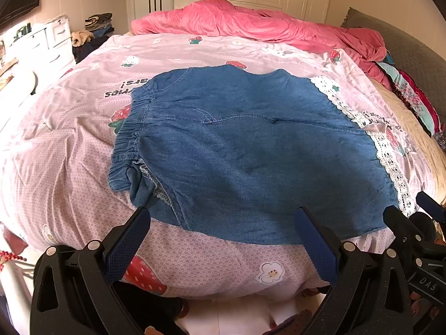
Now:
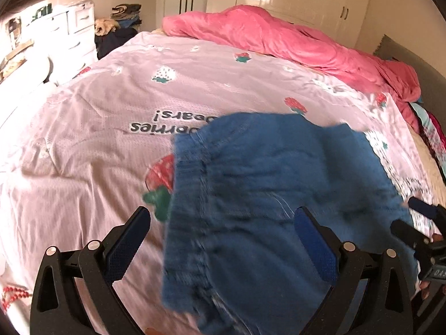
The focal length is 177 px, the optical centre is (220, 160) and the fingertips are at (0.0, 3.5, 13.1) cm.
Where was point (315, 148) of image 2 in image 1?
[243, 84]
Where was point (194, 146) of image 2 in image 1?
[144, 92]
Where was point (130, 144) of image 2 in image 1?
[104, 104]
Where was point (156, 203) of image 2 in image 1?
[117, 126]
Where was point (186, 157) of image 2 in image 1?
[138, 99]
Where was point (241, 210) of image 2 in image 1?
[169, 116]
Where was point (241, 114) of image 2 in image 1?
[179, 70]
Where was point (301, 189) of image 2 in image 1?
[225, 107]
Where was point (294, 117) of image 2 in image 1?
[225, 66]
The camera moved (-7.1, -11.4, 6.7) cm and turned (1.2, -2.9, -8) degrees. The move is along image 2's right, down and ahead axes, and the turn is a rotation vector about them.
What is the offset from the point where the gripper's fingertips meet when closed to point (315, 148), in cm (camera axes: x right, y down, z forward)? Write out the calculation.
In image 1: (243, 84)
Lens distortion: too large to triangulate
Depth ~ 24.2 cm
Right of the camera ~ 14.5 cm
Down from the camera ~ -1.9 cm
Offset = (right, down, depth) - fingertips = (14.5, -1.9, 24.2) - (0.0, 3.5, 13.1) = (14.5, -5.4, 11.1) cm
Between the fingers? no
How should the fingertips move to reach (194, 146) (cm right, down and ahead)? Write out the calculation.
In image 1: (144, 92)
Lens distortion: too large to triangulate
Depth ~ 21.6 cm
Right of the camera = (x - centre x) * depth / focal length = (194 - 220) * 21.6 / 177 = -3.2 cm
Down from the camera = (y - centre y) * depth / focal length = (146 - 160) * 21.6 / 177 = -1.7 cm
Offset = (right, down, depth) - fingertips = (-3.2, -1.7, 21.6) - (0.0, 3.5, 13.1) = (-3.2, -5.2, 8.5) cm
Between the fingers? no
